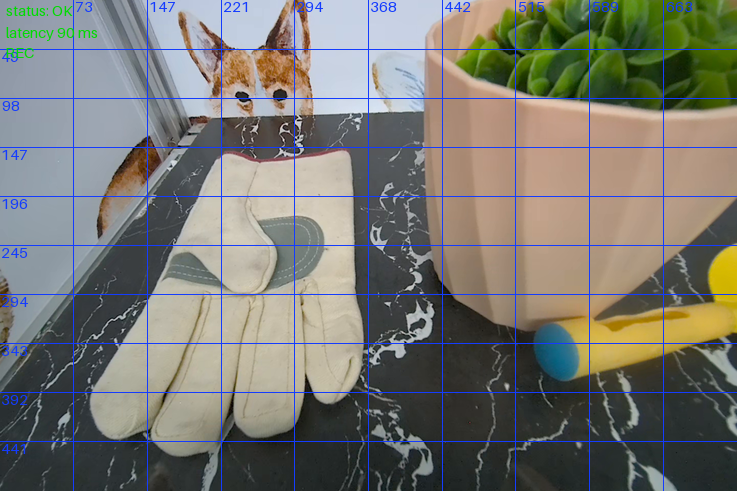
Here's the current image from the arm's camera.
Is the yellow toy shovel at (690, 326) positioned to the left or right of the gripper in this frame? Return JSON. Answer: {"estimate": "right"}
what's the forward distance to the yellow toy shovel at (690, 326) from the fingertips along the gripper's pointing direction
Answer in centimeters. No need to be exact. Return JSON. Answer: {"estimate_cm": 8}
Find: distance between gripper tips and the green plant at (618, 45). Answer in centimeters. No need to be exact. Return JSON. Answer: {"estimate_cm": 18}
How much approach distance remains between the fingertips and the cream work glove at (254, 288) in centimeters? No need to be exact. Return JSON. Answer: {"estimate_cm": 13}
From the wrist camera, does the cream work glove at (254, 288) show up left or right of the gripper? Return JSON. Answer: {"estimate": "left"}
